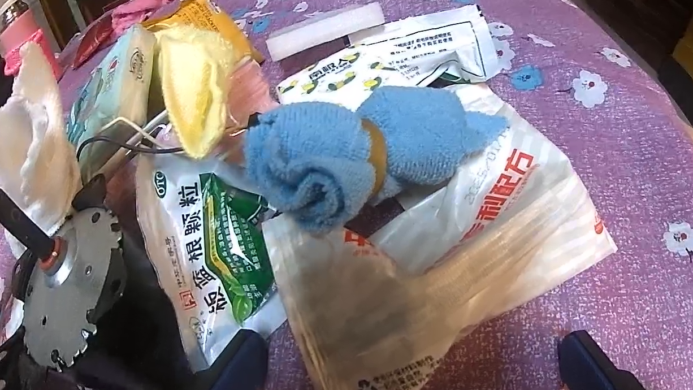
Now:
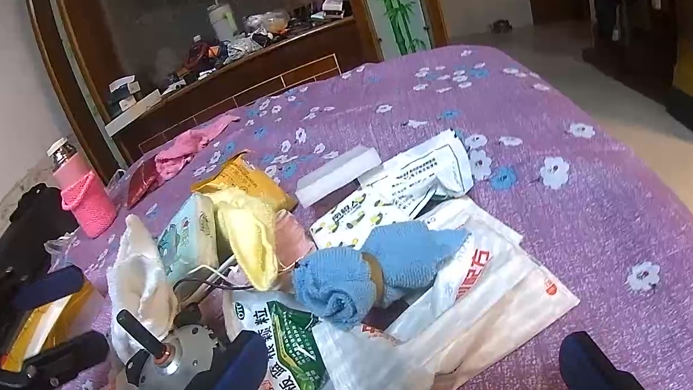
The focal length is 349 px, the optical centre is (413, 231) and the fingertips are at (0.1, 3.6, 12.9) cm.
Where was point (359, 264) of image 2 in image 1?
[356, 135]
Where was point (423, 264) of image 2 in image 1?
[446, 153]
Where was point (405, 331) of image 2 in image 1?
[399, 247]
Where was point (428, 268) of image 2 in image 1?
[452, 159]
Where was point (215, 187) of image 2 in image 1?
[165, 27]
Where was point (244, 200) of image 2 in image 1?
[196, 34]
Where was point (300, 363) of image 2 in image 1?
[237, 272]
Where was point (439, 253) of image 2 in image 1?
[469, 142]
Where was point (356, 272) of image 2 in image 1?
[350, 146]
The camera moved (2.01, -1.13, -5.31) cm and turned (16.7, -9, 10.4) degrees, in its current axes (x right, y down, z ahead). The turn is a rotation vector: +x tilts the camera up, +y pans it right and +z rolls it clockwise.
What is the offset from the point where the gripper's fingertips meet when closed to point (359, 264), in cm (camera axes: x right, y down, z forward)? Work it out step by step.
In image 1: (356, 135)
Lens distortion: small
Corrected for the turn = (356, 135) rotated by (-16.7, 9, -10.4) degrees = (406, 246)
Shift in x = 406 − 359 = 47 px
Pixels from centre = 406 − 413 = -7 px
Depth = (focal length × move right − pixels from centre × move ahead) ÷ shift = (349 × 2.01 − (-7) × (-5.31)) ÷ 47 = (701.49 − 37.17) ÷ 47 = 664.32 ÷ 47 = 14.1 cm
Right of the camera = (x − centre x) × depth ÷ focal length = (359 − 413) × 14.1 ÷ 349 = -2.2 cm
Down from the camera = (y − centre y) × depth ÷ focal length = (264 − 231) × 14.1 ÷ 349 = 1.3 cm
Offset = (right, down, depth) − fingertips = (-2.2, 1.3, 14.1) − (0.1, 3.6, 12.9) = (-2.3, -2.3, 1.2) cm
Between the fingers? no
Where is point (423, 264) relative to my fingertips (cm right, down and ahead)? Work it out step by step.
In image 1: (446, 153)
Lens distortion: small
Corrected for the turn = (446, 153) rotated by (-16.7, 9, -10.4) degrees = (496, 245)
Shift in x = 496 − 423 = 73 px
Pixels from centre = 496 − 413 = 83 px
Depth = (focal length × move right − pixels from centre × move ahead) ÷ shift = (349 × 2.01 − 83 × (-5.31)) ÷ 73 = (701.49 − (-440.73)) ÷ 73 = 1142.22 ÷ 73 = 15.6 cm
Right of the camera = (x − centre x) × depth ÷ focal length = (423 − 413) × 15.6 ÷ 349 = 0.4 cm
Down from the camera = (y − centre y) × depth ÷ focal length = (264 − 231) × 15.6 ÷ 349 = 1.5 cm
Offset = (right, down, depth) − fingertips = (0.4, 1.5, 15.6) − (0.1, 3.6, 12.9) = (0.3, -2.1, 2.7) cm
Between the fingers? no
